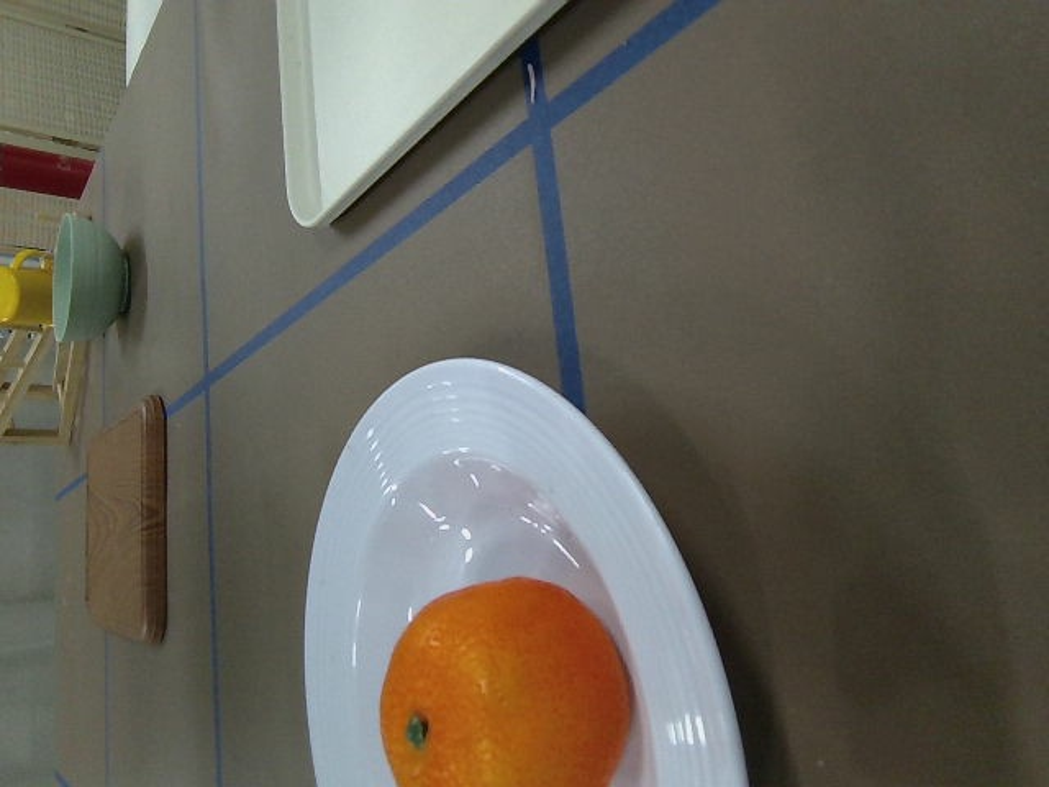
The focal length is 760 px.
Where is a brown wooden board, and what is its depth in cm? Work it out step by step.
Location: (128, 451)
Opposite edges: (126, 417), (126, 635)
Span in the image = 635 − 417 = 218 px
Real span ≈ 20.2 cm
Distance = focal length × real span / span in the image = 760 × 20.2 / 218 = 70.4 cm
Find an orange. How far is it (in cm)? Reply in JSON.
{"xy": [508, 684], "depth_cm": 19.1}
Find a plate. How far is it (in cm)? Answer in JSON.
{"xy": [471, 476], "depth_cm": 25.5}
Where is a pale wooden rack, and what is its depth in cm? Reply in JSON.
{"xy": [59, 389], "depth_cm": 110.6}
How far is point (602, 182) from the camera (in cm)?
24.2
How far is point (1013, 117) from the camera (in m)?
0.151
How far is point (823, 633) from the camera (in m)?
0.179
